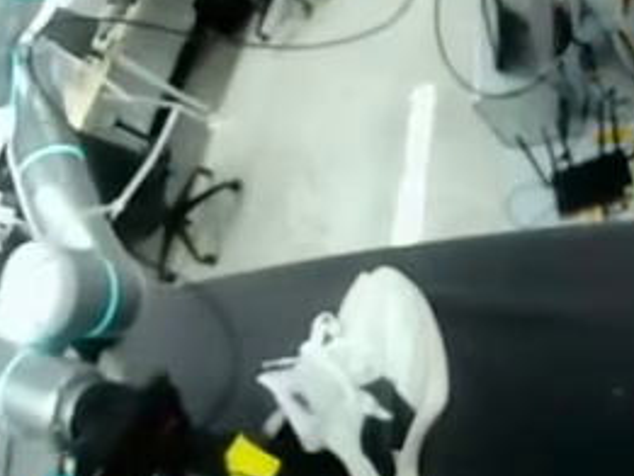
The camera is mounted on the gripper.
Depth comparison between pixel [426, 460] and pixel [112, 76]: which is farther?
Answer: pixel [112, 76]
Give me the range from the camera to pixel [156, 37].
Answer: 3.72 m
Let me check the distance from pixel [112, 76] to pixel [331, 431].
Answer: 3.44 m
